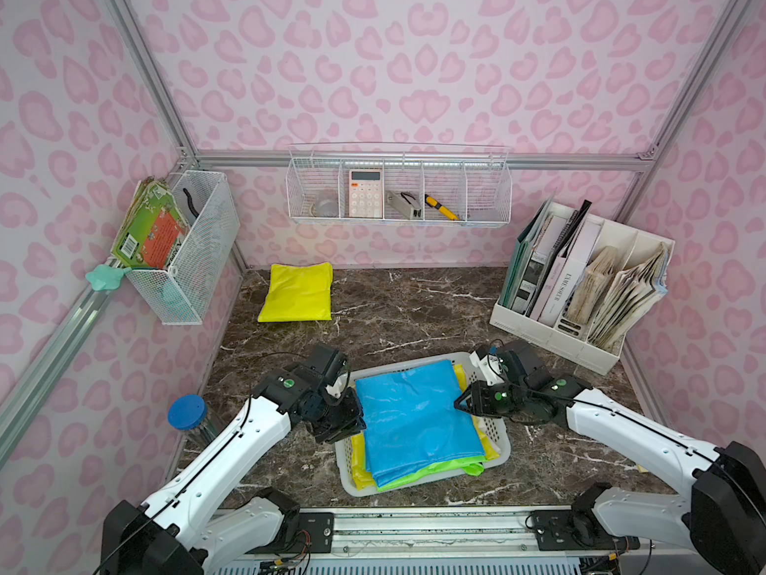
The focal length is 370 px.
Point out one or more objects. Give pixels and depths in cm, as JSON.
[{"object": "pink white calculator", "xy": [365, 183], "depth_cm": 96.6}, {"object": "green red booklet", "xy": [155, 225], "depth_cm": 74.8}, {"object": "white desktop file organizer", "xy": [575, 280], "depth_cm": 90.7}, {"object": "yellow black utility knife", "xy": [431, 200], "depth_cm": 101.4}, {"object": "grey stapler", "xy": [409, 207], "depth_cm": 90.8}, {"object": "green file folder", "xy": [524, 245], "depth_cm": 85.7}]
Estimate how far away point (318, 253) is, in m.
1.235
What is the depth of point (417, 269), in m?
1.235
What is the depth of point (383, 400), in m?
0.818
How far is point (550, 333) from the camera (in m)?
0.967
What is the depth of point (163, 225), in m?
0.774
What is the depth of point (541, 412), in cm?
60.2
